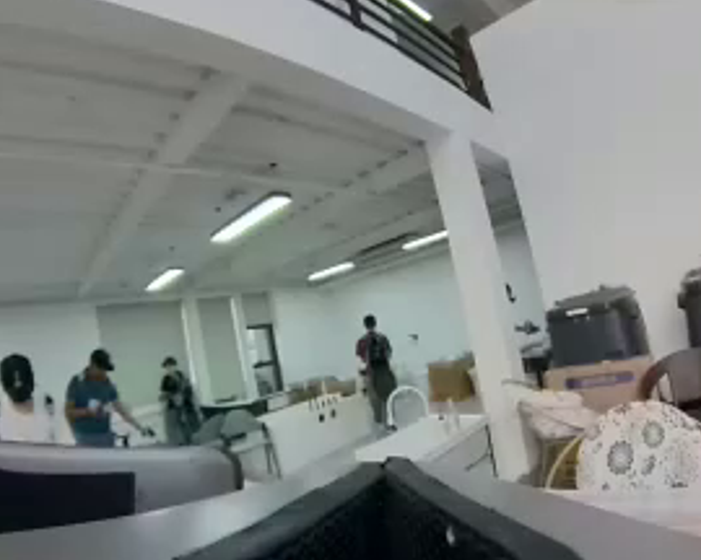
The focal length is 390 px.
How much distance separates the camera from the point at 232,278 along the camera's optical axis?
521.7 centimetres

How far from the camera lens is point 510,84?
9.851ft

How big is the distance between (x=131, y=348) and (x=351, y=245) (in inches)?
131.09

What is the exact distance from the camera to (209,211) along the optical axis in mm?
3605

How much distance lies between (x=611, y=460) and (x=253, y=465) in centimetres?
404.2

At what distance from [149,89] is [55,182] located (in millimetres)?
1266

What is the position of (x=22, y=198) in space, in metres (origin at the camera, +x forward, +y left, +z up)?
(2.499, 2.509, 0.608)

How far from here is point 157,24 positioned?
115.6 centimetres

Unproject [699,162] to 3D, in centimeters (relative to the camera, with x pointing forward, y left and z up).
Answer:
(202.4, -235.9, 80.4)

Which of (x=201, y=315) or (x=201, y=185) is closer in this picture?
(x=201, y=185)

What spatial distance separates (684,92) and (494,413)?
2.614 m

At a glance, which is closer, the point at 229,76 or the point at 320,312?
the point at 229,76

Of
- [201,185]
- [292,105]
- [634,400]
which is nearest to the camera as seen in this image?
[634,400]

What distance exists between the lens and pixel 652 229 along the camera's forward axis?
2290 mm

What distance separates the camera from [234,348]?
17.668ft

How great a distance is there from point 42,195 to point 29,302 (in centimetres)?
287.5

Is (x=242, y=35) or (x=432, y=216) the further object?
(x=432, y=216)

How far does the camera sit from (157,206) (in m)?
3.231

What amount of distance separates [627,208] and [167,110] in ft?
10.172

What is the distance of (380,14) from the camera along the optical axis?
2.560m

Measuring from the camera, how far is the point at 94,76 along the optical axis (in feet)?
5.375

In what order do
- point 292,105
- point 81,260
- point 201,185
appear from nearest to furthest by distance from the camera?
point 292,105
point 201,185
point 81,260

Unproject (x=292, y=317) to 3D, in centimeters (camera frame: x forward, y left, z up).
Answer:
(541.9, 81.4, -52.5)
